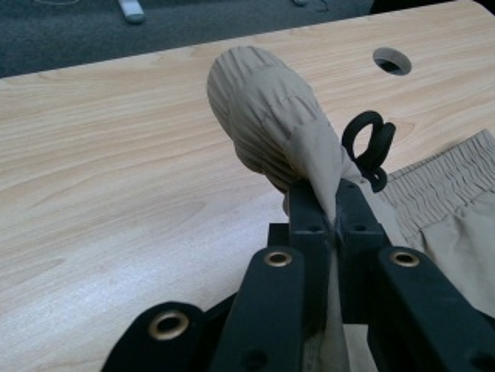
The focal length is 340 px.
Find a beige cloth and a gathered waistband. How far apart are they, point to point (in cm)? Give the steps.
Beige cloth: pixel (464, 206), depth ≈ 30.1 cm
Gathered waistband: pixel (438, 183), depth ≈ 30.9 cm
Offset in the image plane ≈ 2.9 cm
Depth offset = 30.9 − 30.1 = 0.8 cm
Distance = √(offset in the image plane² + depth offset²) = √(2.9² + 0.8²) = 3.0 cm
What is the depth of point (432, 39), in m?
0.447
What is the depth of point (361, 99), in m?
0.356
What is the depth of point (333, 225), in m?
0.089
